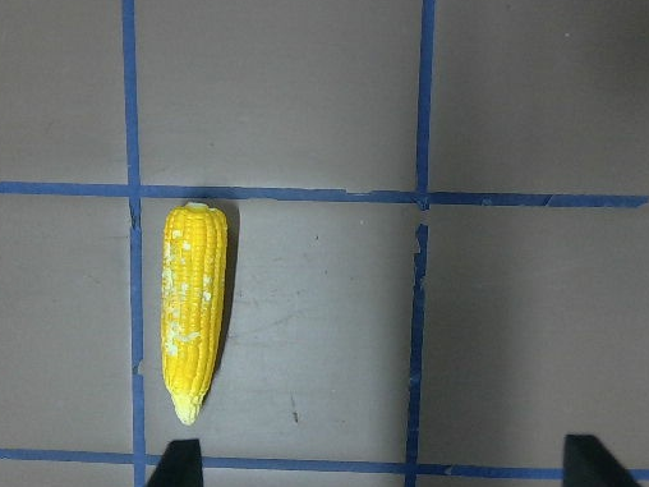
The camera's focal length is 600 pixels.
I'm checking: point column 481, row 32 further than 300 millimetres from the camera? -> Yes
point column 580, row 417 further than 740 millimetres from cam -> No
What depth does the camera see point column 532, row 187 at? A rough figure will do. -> 478 millimetres
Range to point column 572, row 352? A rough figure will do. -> 501 millimetres
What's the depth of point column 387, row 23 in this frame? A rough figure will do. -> 459 millimetres
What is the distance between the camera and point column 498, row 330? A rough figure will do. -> 501 millimetres
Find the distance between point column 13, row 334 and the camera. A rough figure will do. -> 520 millimetres
